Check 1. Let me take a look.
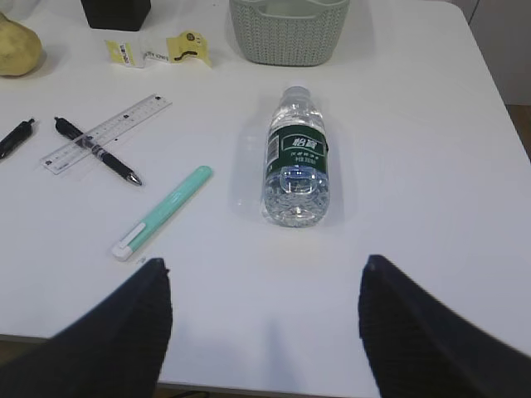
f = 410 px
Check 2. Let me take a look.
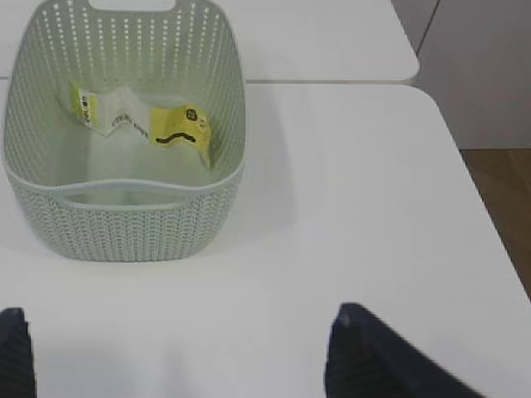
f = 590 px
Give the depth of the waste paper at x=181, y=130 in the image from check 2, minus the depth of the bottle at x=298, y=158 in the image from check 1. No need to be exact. 11 centimetres
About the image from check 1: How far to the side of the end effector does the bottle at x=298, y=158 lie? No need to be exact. Right: 4 centimetres
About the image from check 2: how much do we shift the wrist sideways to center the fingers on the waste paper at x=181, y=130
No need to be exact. Right: 1 centimetre
